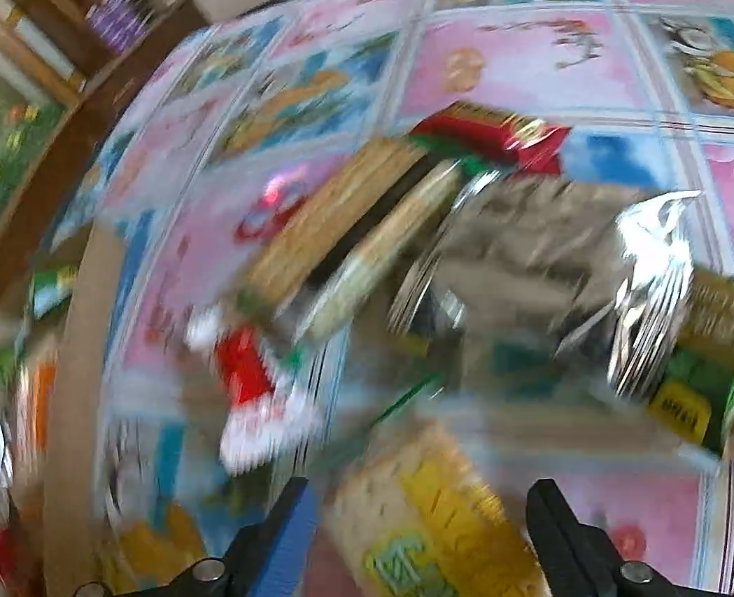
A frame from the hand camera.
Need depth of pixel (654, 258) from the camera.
The camera is separated from pixel (654, 258) by 3.8 inches.

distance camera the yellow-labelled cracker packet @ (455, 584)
The camera is separated from the yellow-labelled cracker packet @ (455, 584) by 3.5 inches.

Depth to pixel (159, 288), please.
Measured from the camera, pixel (159, 288) is 9.4 inches away.

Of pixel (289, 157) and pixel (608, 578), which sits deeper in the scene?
Looking at pixel (289, 157) and pixel (608, 578), the one further back is pixel (289, 157).

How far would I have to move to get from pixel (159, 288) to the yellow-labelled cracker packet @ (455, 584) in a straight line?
A straight line from pixel (159, 288) to the yellow-labelled cracker packet @ (455, 584) would be 8.8 inches long.

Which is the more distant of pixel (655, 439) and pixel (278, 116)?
Comparing how far pixel (655, 439) and pixel (278, 116) are from the camera, the farther is pixel (278, 116).

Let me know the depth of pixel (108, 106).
Relative to the camera, pixel (108, 106) sits at a depth of 43.7 inches.

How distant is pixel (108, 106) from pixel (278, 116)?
Pixel (278, 116) and pixel (108, 106) sit about 49.6 inches from each other.

